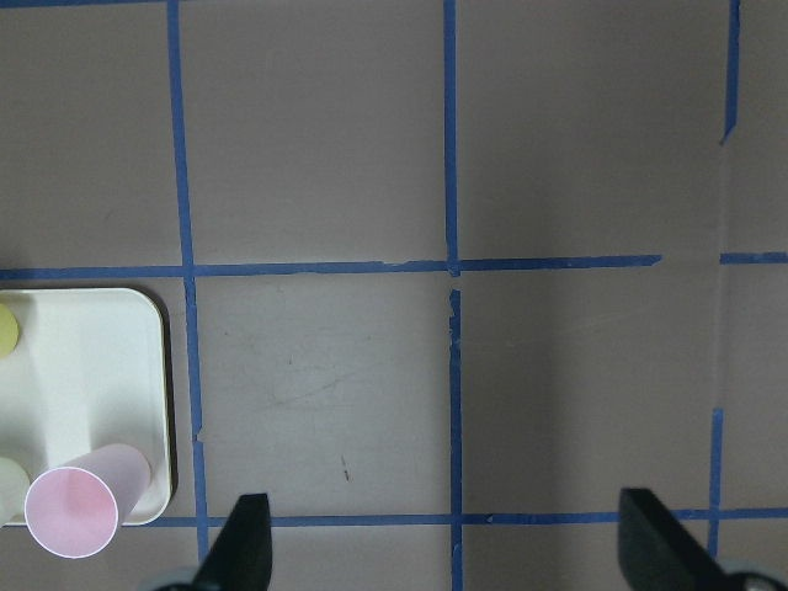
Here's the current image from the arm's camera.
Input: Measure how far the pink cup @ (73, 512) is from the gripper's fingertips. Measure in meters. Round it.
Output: 0.43 meters
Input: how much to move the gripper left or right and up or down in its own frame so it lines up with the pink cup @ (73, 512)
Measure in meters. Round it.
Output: left: 0.28 meters, down: 0.15 meters
